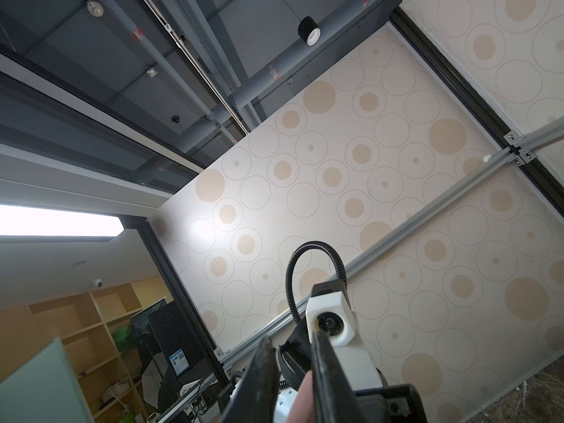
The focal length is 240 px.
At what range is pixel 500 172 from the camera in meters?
0.636

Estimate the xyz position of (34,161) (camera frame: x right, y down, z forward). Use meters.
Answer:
(-1.632, -0.310, 1.647)

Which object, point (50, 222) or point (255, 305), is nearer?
point (50, 222)

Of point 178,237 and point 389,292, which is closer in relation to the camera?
point 389,292

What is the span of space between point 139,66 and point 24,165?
1.239 meters

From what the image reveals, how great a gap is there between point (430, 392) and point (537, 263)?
1.432ft

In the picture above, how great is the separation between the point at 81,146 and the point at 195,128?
0.972 metres

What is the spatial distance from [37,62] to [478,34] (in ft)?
8.982

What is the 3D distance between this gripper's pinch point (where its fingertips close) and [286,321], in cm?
64.7

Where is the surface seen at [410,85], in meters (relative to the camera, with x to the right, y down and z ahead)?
(0.401, -0.366, 0.710)

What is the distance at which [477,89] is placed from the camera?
641 mm

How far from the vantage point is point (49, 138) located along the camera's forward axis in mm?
1991

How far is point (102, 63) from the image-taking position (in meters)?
2.107

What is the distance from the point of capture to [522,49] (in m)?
0.493

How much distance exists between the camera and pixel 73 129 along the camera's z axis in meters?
2.038

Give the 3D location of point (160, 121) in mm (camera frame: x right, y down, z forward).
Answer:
(-1444, -1013, 2908)

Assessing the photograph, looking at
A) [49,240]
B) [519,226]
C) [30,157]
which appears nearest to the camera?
[49,240]

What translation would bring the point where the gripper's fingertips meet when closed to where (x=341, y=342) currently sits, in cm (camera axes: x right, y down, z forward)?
(4.1, 4.2, 8.1)

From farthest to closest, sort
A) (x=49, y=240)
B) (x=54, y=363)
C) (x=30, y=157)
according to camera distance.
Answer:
(x=54, y=363), (x=30, y=157), (x=49, y=240)

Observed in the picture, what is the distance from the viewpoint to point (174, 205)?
81.0 cm

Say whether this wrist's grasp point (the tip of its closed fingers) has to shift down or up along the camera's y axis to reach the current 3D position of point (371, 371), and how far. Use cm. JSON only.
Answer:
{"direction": "down", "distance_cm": 7.2}

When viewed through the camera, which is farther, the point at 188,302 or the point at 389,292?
the point at 188,302

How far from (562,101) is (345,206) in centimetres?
52.0

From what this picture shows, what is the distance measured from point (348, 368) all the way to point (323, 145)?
0.640 meters

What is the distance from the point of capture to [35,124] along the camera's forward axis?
186.8 cm

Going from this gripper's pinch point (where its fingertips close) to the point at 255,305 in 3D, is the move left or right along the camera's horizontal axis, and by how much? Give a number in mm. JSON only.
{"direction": "left", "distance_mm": 83}

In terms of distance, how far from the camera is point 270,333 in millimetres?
696
